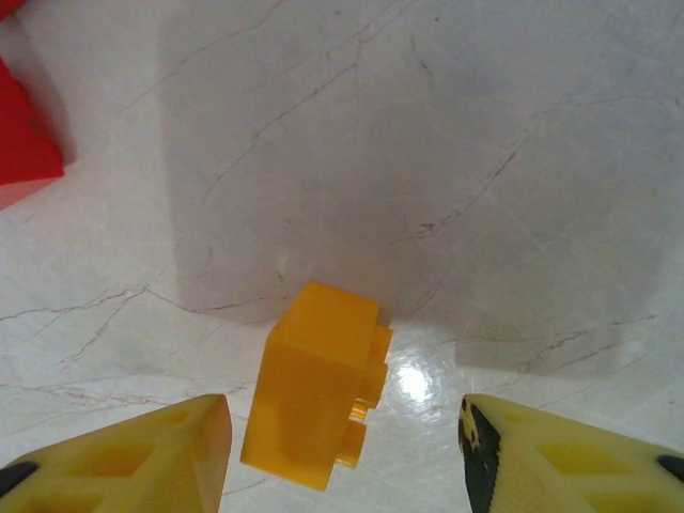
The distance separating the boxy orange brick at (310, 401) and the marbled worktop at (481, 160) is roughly 6.1 cm.
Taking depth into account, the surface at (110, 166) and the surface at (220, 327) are 5.1 cm apart.
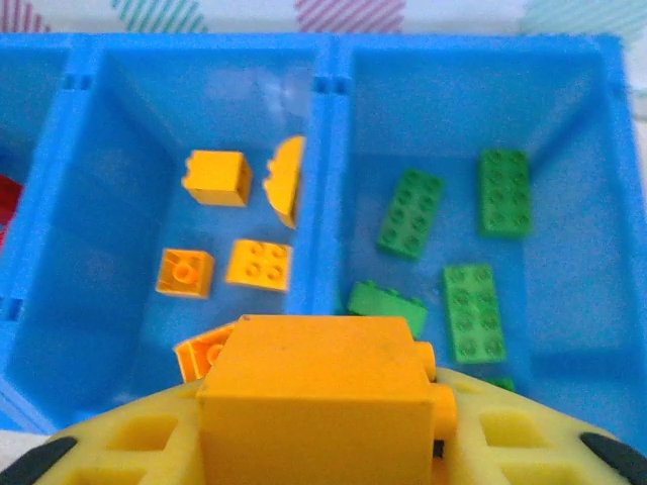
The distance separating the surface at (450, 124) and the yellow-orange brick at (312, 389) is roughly 25.7 cm.
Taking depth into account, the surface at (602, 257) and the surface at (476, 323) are 8.5 cm apart.
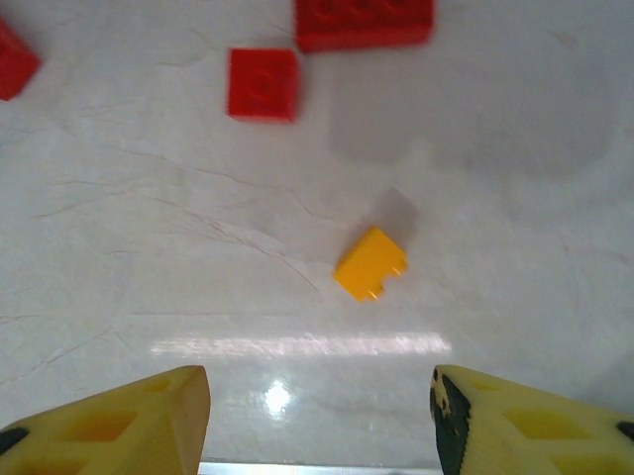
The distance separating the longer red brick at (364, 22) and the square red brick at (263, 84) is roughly 5.4 cm.
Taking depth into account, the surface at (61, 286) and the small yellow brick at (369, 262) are 19.0 cm apart.
